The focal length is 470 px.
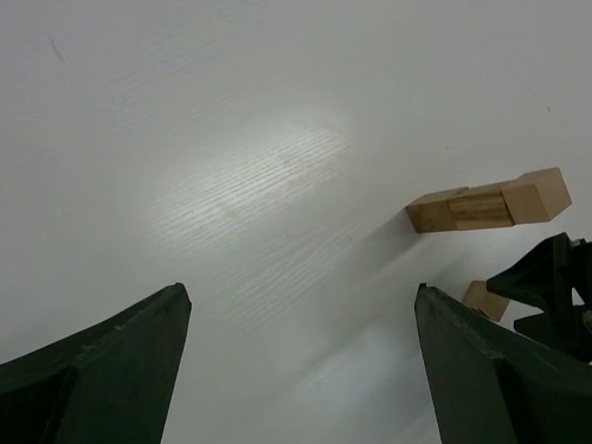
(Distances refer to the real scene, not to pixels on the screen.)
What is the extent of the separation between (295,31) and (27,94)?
21.7cm

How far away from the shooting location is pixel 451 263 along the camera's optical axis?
46.0 cm

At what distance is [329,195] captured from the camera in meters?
0.413

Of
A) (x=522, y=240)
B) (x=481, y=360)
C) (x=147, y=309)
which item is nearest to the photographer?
(x=481, y=360)

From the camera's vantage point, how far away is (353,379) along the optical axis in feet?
1.334

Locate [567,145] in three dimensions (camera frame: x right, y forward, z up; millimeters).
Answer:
(329, 545, 93)

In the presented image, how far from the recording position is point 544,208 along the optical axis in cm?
31.0

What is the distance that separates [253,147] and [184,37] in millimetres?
100

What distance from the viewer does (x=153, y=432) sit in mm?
119

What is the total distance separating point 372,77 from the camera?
0.441 metres

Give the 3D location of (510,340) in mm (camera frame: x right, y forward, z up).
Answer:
(44, 93, -24)

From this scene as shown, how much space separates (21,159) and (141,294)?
4.78 inches

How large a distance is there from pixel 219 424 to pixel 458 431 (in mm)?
296

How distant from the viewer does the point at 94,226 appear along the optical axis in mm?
337

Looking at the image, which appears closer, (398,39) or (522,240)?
(398,39)

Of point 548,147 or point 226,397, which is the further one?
point 548,147

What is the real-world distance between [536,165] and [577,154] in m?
0.075

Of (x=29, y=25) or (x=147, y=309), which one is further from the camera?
(x=29, y=25)

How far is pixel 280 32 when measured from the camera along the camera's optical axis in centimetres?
40.7

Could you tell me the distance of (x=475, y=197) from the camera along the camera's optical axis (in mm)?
360

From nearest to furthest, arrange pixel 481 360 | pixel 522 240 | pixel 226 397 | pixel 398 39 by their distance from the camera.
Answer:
pixel 481 360, pixel 226 397, pixel 398 39, pixel 522 240

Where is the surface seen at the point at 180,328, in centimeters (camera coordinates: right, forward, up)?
(-3.6, 14.4, -3.3)

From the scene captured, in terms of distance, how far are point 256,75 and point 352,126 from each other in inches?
3.83
